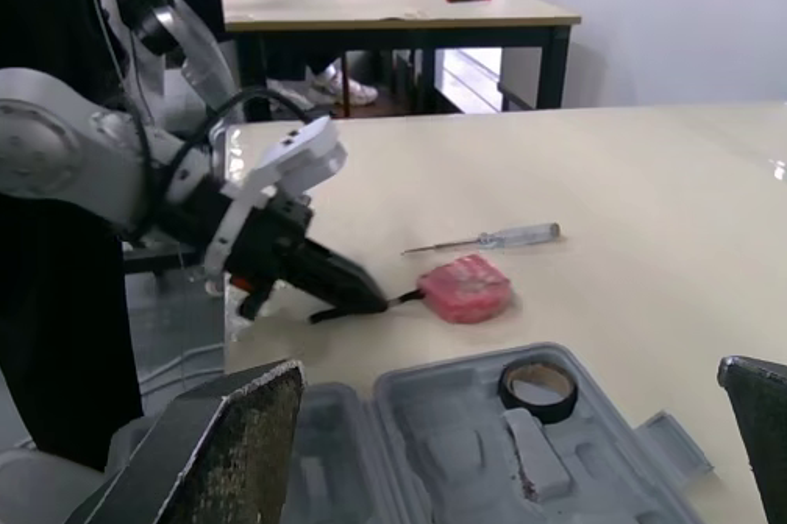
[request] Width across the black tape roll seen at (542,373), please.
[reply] roughly 4.4 centimeters
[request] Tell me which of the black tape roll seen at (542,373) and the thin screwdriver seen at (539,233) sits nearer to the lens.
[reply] the black tape roll
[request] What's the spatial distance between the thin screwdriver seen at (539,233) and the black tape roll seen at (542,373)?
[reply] I get 18.1 centimeters.
